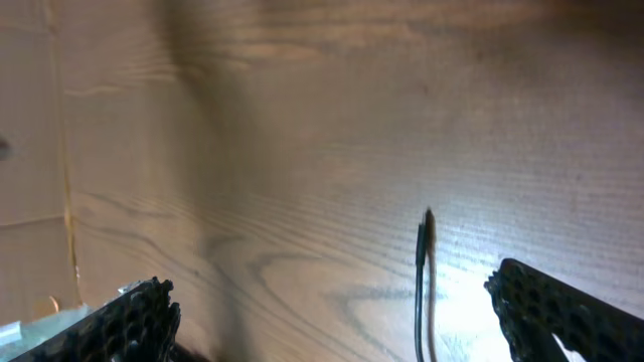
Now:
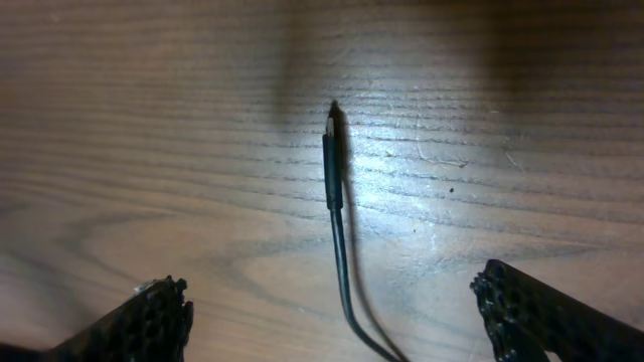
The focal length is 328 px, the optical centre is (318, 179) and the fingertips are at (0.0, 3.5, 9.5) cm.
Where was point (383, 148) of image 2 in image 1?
[453, 238]
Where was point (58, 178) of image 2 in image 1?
[269, 225]
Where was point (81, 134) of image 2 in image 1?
[293, 203]
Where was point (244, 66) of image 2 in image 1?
[386, 184]
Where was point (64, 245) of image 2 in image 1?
[250, 269]
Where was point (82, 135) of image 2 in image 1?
[293, 204]
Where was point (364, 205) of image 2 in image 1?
[439, 274]
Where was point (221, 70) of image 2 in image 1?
[375, 184]
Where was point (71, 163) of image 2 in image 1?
[280, 218]
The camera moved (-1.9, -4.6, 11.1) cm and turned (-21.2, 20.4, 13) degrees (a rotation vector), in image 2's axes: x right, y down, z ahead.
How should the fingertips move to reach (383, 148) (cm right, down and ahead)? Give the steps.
Same point in image 1: (453, 238)
Lens distortion: small
With the camera's turn undone = (453, 238) rotated by (21.2, -20.4, -13) degrees = (326, 98)
Shift in x = 326 - 383 = -57 px
Pixels from centre = 326 - 318 = 8 px
Depth = (focal length * move right - pixels from centre * move ahead) / shift = (328 * (-1.9) - 8 * 11.1) / (-57) = (-623.2 - 88.8) / (-57) = -712 / (-57) = 12.5 cm
Right of the camera = (x - centre x) * depth / focal length = (383 - 318) * 12.5 / 328 = 2.5 cm
Down from the camera = (y - centre y) * depth / focal length = (148 - 179) * 12.5 / 328 = -1.2 cm
From the fingertips = (right, down, depth) - fingertips = (2.5, -1.2, 12.5) - (0.0, 3.5, 9.5) = (2.5, -4.7, 3.0) cm
Between the fingers? no
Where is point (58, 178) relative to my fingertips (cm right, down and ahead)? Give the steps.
Same point in image 1: (269, 225)
Lens distortion: small
With the camera's turn undone = (269, 225) rotated by (21.2, -20.4, -13) degrees = (134, 126)
Shift in x = 134 - 58 = 76 px
Pixels from centre = 134 - 318 = -184 px
Depth = (focal length * move right - pixels from centre * move ahead) / shift = (328 * (-1.9) - (-184) * 11.1) / 76 = (-623.2 - (-2042.4)) / 76 = 1419.2 / 76 = 18.7 cm
Right of the camera ≈ -15.1 cm
Down from the camera ≈ -0.1 cm
From the fingertips = (right, down, depth) - fingertips = (-15.1, -0.1, 18.7) - (0.0, 3.5, 9.5) = (-15.1, -3.6, 9.2) cm
Between the fingers? no
